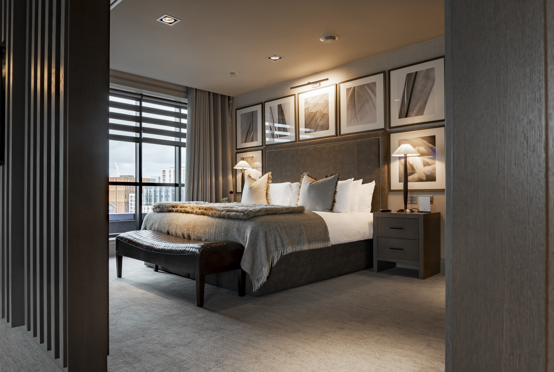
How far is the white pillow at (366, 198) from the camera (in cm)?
452.3
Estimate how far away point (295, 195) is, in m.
5.082
